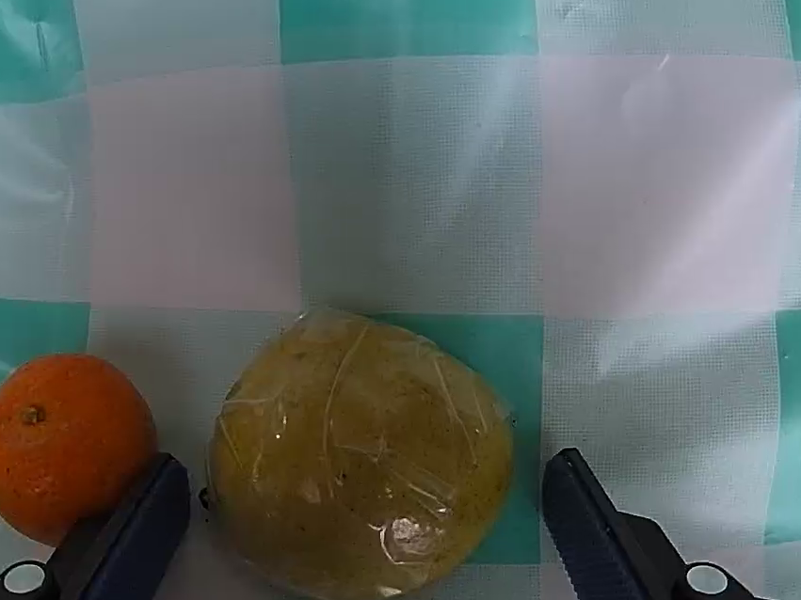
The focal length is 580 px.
Prompt: Am I right that the wrapped yellow-green fruit at [362, 458] is wider than 0.04 meters? True or false?
Response: True.

Prompt: Estimate the camera's range to the wrapped yellow-green fruit at [362, 458]. Reply in plain English.
Response: 0.097 meters or so.

